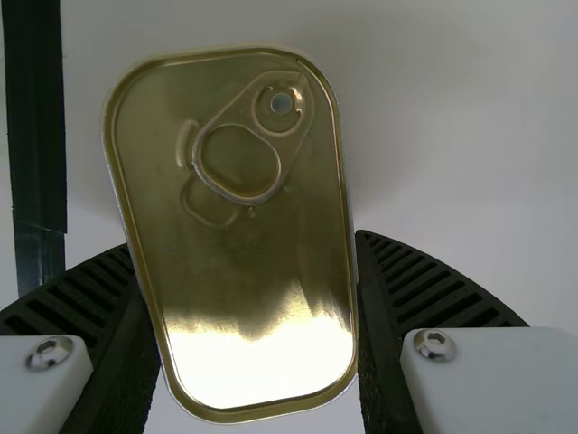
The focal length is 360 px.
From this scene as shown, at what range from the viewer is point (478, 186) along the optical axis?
15.8 cm

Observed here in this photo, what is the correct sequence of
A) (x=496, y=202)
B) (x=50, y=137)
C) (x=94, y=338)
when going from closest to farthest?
(x=94, y=338), (x=50, y=137), (x=496, y=202)

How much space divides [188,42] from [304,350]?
114 mm

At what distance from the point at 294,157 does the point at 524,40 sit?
129 mm

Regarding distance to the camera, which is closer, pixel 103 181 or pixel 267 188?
pixel 267 188

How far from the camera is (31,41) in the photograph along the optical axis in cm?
12.3

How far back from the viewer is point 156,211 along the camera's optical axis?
0.08m

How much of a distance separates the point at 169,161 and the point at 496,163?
14.2cm

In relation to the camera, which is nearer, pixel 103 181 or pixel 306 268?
pixel 306 268

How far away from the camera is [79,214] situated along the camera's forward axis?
0.14m

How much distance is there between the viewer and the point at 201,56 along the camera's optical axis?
79mm

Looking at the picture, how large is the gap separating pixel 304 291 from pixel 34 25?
13.0 centimetres

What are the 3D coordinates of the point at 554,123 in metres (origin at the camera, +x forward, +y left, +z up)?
(0.156, -0.118, 0.041)

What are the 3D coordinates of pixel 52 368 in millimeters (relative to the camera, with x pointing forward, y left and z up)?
(61, 41, -26)

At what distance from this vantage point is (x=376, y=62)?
0.14m

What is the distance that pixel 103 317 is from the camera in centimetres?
7.8

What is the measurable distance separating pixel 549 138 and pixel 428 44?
0.07 metres

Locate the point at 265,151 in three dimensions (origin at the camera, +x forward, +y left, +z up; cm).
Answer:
(8.3, 0.6, 1.5)

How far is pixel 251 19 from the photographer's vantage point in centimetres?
13.1

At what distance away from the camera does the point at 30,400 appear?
5.6 centimetres

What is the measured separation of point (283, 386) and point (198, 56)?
0.08m

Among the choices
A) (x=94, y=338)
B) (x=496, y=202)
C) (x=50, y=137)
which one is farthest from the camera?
(x=496, y=202)

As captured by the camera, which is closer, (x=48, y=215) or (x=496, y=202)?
(x=48, y=215)
